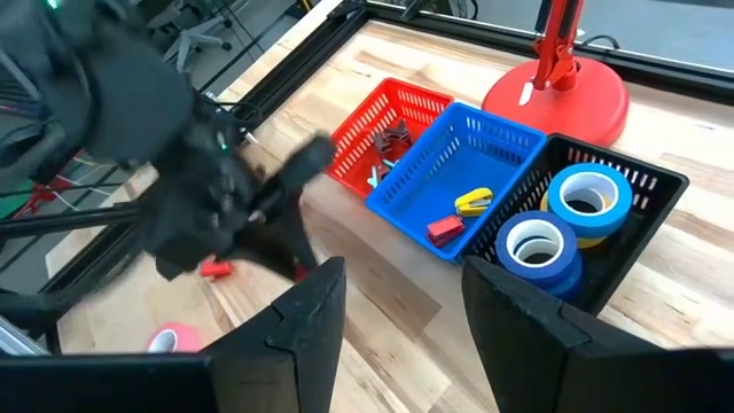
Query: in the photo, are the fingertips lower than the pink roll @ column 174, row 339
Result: no
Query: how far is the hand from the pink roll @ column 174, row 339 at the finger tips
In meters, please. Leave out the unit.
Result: 0.449
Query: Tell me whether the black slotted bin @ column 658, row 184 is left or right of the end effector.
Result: right
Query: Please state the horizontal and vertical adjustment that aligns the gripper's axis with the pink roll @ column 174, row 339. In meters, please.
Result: left 0.257; down 0.255
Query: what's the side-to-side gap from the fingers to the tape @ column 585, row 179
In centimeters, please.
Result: right 16.9
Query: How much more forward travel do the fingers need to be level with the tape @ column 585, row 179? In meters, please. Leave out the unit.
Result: 0.208
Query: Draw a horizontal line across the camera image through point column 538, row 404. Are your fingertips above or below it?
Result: above
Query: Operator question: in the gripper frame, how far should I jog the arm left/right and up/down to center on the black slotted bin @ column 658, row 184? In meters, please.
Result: right 0.217; down 0.032
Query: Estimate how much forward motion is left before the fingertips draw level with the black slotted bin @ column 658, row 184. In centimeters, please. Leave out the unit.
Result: 18.8
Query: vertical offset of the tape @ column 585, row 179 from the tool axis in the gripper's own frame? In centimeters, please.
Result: down 3.4
